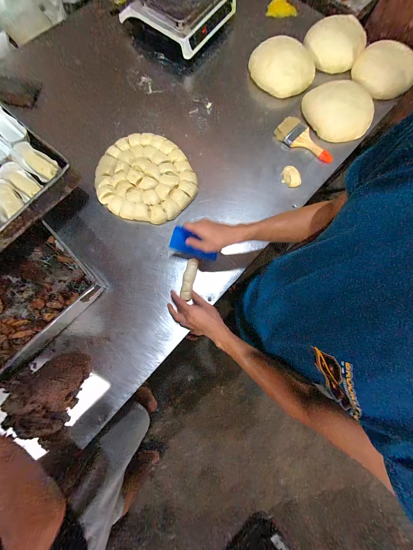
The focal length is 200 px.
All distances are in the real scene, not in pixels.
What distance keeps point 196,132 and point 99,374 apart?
0.855 metres

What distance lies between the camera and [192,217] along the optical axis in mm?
633

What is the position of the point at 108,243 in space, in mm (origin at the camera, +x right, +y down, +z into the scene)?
(-304, -98, 615)

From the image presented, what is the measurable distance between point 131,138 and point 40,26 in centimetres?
203.7

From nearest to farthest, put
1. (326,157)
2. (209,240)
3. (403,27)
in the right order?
(209,240), (326,157), (403,27)

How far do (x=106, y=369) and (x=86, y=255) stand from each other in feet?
1.092

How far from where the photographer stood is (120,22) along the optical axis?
0.807m

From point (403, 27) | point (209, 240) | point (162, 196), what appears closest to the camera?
point (209, 240)

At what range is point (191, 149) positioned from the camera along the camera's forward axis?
2.311 feet

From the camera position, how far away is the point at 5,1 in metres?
1.422

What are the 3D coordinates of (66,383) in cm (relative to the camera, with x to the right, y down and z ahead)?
(-36.0, 27.9, 50.8)

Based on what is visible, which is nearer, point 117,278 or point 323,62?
point 117,278

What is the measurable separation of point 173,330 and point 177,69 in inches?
41.50

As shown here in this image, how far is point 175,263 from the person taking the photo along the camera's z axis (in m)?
0.587

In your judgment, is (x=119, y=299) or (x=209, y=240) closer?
(x=209, y=240)

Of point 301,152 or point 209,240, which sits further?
point 301,152

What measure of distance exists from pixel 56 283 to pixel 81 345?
0.198m

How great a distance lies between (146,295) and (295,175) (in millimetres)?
610

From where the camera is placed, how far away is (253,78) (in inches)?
30.49

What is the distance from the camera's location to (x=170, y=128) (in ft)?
2.309

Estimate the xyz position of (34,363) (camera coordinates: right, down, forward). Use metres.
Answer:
(-0.454, 0.234, 0.524)

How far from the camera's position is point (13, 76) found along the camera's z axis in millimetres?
768

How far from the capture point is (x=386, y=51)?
76.5cm
